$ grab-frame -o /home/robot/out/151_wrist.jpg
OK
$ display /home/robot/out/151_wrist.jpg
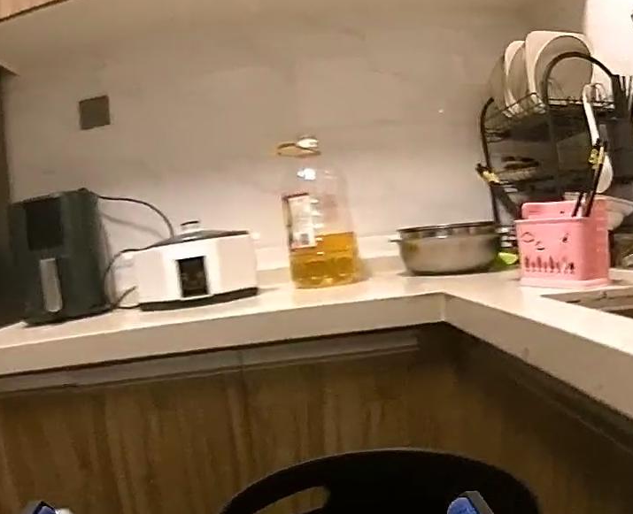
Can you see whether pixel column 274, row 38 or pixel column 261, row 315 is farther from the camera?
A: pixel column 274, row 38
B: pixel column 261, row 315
A
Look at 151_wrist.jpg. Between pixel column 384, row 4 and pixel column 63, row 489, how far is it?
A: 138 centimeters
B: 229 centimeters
A
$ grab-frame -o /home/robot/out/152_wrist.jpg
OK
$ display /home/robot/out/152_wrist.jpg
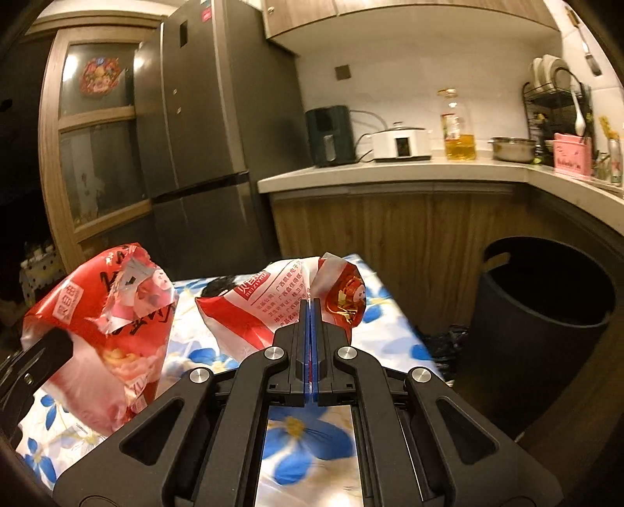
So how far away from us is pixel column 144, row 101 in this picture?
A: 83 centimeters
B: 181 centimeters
A
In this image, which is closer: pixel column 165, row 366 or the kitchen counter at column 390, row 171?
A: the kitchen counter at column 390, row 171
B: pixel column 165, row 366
B
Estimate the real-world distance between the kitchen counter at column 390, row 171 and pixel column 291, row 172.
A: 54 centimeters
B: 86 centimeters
A
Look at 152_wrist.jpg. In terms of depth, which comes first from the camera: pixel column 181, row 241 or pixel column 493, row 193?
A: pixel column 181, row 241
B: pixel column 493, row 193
B
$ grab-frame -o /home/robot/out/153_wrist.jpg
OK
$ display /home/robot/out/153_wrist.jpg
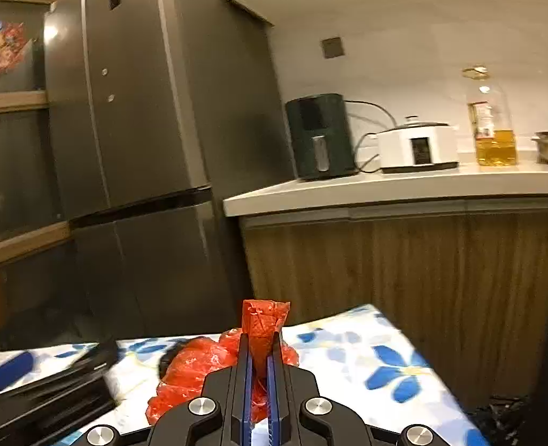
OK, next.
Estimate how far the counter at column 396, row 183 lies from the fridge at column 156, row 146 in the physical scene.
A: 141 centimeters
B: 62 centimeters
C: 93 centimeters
B
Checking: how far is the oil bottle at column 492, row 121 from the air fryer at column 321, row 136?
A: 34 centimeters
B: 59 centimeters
B
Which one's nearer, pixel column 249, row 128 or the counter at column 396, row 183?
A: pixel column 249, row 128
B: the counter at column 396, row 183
B
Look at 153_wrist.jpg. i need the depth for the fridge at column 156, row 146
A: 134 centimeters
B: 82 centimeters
B
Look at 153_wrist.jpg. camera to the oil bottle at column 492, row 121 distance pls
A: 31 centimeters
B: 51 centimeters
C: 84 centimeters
C
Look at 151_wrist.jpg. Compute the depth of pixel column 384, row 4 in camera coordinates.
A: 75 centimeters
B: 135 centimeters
B
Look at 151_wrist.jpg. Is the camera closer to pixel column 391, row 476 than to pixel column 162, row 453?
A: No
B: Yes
B
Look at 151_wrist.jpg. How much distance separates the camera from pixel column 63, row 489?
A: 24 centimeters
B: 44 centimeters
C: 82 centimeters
C
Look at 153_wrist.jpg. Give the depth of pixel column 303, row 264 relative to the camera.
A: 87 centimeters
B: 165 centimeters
A
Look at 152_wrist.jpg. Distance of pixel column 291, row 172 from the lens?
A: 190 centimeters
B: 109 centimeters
B
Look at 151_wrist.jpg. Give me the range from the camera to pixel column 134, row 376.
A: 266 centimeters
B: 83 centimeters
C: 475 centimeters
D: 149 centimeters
B
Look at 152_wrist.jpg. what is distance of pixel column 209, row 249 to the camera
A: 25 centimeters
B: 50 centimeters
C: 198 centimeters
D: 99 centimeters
D
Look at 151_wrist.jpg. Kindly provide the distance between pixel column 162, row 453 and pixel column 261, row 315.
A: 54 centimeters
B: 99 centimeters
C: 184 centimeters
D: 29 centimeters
D
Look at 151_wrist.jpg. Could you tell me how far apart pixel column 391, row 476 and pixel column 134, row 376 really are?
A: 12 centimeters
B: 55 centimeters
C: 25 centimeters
B
